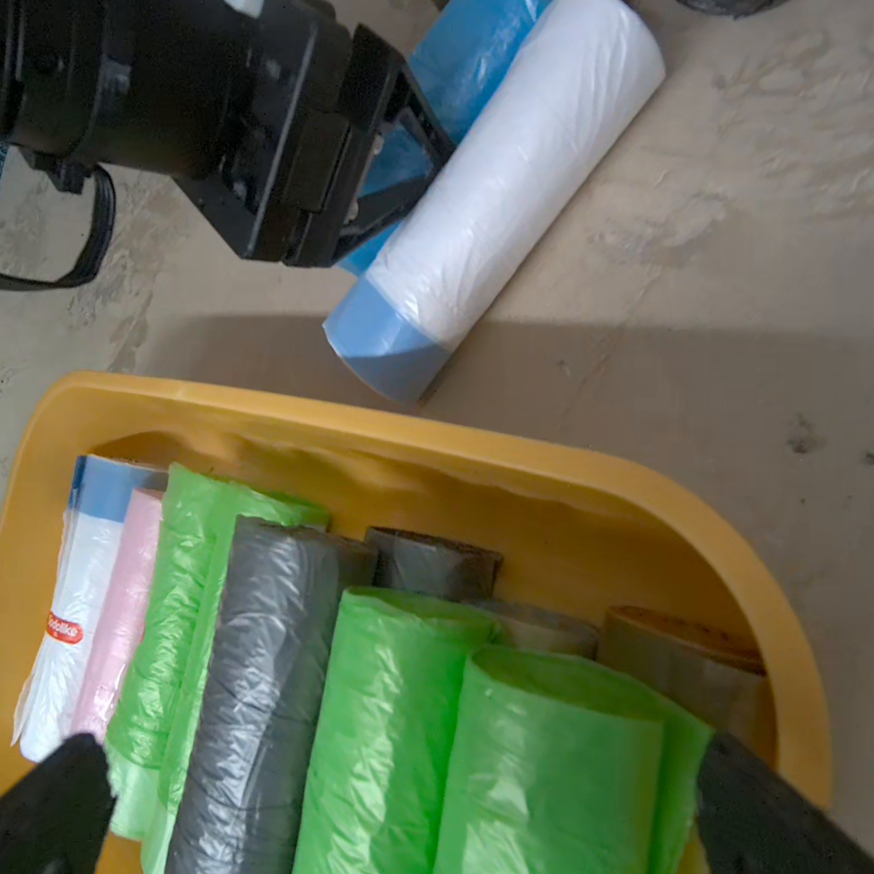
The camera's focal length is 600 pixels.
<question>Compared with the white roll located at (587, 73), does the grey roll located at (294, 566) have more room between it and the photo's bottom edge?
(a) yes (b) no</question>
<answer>b</answer>
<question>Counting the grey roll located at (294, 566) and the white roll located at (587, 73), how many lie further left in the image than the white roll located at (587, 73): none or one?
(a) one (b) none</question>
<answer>a</answer>
